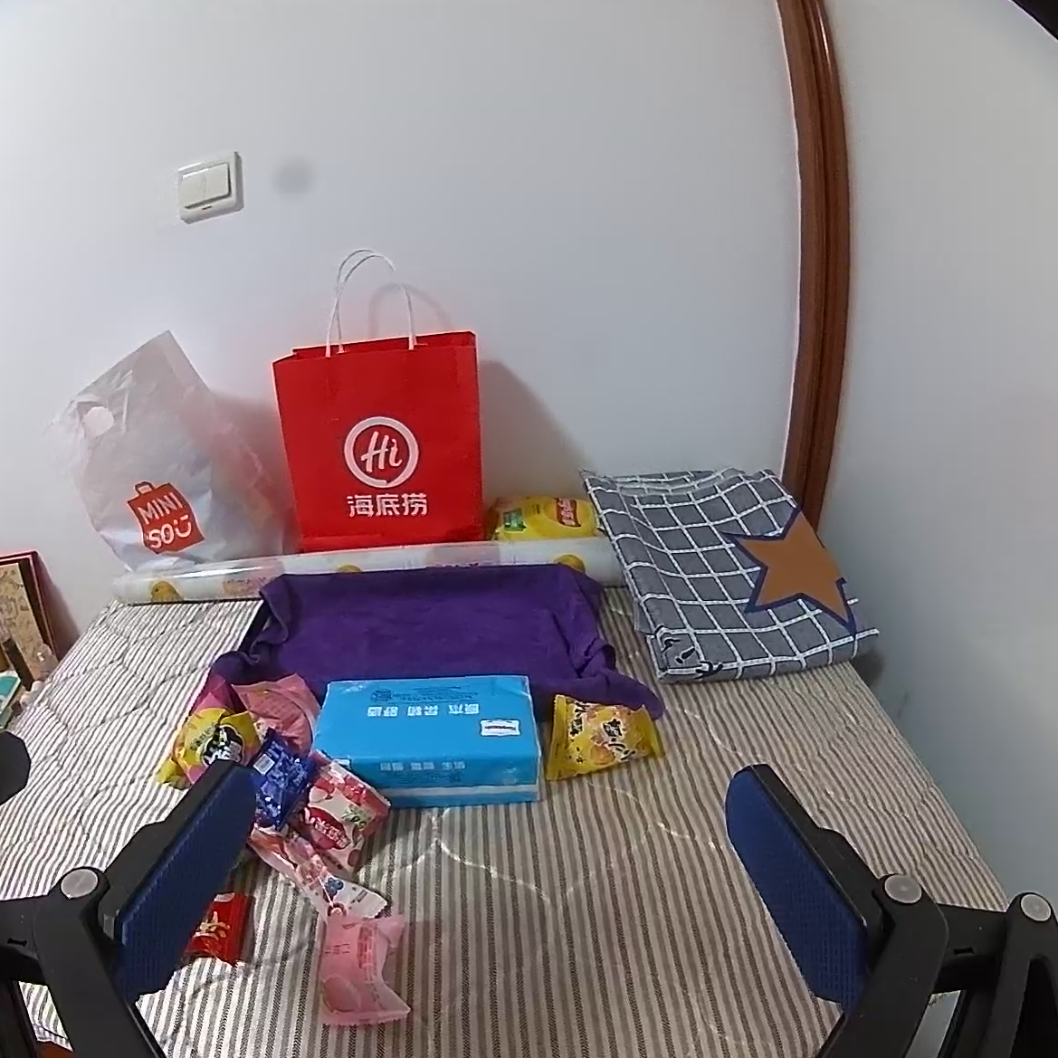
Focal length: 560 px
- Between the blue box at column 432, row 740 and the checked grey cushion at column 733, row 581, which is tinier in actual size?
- the blue box
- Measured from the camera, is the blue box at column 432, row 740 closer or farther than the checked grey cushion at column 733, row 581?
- closer
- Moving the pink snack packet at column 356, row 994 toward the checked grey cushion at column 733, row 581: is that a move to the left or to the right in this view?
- right
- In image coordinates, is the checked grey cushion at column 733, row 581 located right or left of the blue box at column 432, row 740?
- right
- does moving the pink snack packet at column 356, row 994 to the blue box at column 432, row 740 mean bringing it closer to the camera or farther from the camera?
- farther
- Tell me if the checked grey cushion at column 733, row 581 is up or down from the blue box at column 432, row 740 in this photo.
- up
